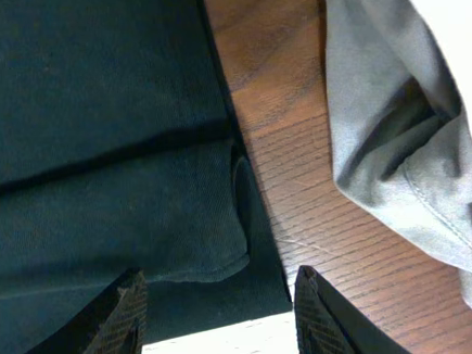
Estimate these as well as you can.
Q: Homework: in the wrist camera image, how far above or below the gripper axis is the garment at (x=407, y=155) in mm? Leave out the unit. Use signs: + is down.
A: -20
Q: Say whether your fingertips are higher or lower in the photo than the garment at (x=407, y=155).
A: lower
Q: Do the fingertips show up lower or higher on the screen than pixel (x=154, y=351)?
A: higher
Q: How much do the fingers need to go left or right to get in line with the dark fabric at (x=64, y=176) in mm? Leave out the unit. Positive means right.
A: -75
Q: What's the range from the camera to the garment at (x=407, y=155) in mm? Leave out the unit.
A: 132
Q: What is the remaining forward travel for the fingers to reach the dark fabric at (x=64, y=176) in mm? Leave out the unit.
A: 80
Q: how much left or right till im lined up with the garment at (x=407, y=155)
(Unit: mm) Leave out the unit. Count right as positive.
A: 71
